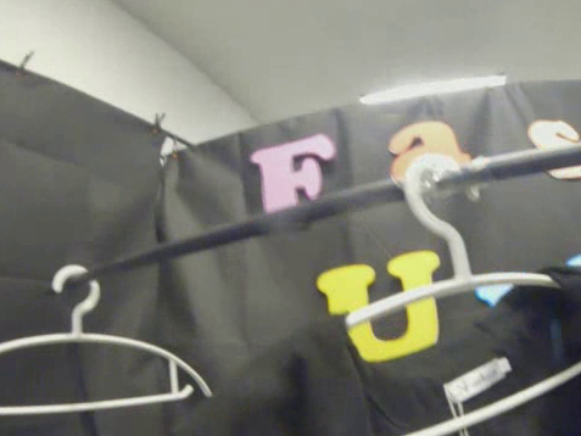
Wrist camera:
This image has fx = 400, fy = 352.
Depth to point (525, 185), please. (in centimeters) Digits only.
94.7

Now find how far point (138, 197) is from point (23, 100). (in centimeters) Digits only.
57.3

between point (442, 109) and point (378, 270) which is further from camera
point (442, 109)

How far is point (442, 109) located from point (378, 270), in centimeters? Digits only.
67.6

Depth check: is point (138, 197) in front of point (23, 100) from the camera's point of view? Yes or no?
no

